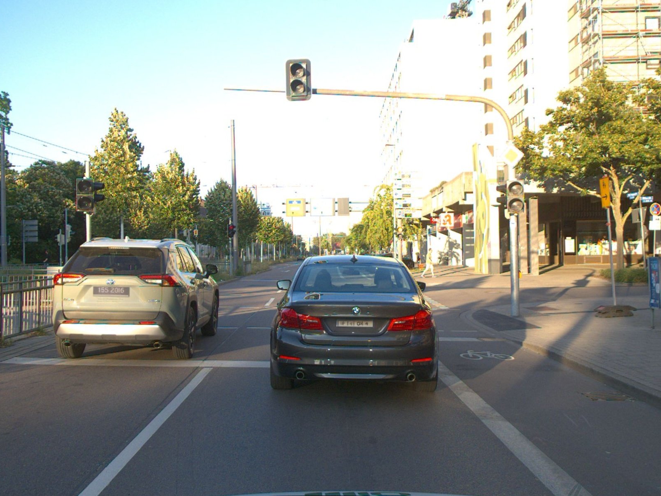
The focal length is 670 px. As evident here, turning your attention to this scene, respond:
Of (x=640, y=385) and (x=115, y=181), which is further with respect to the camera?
(x=115, y=181)

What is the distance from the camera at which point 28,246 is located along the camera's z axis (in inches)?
2914

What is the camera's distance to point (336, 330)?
6.53m

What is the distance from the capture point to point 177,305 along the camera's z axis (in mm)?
8786

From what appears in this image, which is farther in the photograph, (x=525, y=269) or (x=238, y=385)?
(x=525, y=269)

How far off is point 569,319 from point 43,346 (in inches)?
404

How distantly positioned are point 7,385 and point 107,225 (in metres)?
56.4

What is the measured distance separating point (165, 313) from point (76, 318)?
3.73 ft

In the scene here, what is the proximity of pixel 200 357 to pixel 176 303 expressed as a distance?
47.1 inches

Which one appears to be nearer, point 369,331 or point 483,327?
point 369,331

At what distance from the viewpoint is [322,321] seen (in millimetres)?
6372

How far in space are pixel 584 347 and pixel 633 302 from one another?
864 cm

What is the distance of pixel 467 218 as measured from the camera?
54.2m

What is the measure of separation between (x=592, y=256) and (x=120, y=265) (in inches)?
1701

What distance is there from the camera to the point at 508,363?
935cm

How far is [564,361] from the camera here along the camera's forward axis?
959 cm

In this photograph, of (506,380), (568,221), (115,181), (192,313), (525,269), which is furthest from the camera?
(568,221)

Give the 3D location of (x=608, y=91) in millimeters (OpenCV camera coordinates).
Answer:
(14001, -7495, 33766)

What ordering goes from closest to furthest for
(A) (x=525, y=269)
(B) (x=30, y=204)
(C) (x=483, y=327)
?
(C) (x=483, y=327)
(A) (x=525, y=269)
(B) (x=30, y=204)

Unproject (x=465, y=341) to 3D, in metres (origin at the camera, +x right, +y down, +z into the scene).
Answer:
(2.35, 1.54, 11.63)

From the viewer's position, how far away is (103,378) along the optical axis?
7973 mm

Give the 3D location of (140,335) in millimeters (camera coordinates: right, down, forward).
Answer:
(-2441, 1072, 8534)

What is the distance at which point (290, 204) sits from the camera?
74.8m
